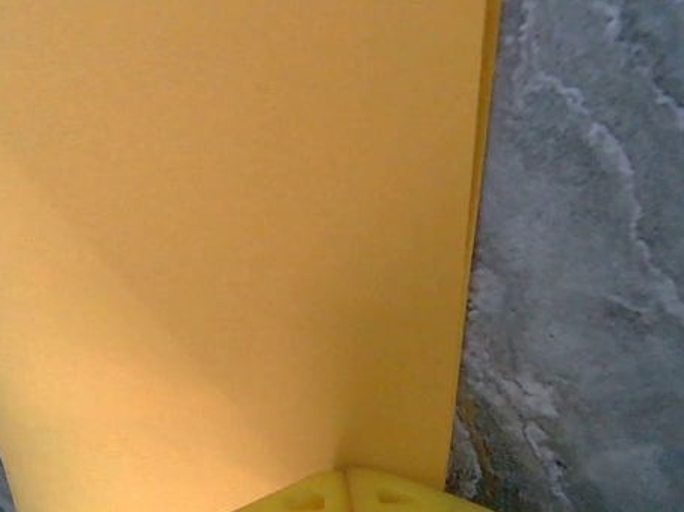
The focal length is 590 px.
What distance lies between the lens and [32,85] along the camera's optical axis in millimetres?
90

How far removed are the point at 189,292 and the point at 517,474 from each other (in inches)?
2.14

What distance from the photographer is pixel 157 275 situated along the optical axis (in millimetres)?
93

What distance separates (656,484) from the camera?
7.0 centimetres

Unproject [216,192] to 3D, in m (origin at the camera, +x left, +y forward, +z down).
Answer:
(0.017, 0.082, -0.009)

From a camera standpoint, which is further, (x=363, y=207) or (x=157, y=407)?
(x=157, y=407)

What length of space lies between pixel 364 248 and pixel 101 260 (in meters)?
0.047

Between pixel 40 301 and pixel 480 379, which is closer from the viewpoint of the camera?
pixel 480 379

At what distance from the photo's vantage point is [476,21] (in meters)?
0.062

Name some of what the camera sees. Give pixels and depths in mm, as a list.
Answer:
- paper (213, 183): 82 mm

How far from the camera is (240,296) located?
8.7 centimetres

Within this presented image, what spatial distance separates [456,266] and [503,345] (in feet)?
0.038

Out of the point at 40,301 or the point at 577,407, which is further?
the point at 40,301

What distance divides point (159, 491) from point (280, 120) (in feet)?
0.254

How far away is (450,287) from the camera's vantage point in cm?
7.3

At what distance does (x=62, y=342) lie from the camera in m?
0.109

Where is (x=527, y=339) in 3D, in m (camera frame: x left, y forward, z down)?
(-0.023, 0.071, 0.010)

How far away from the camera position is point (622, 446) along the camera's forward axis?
7.0 centimetres
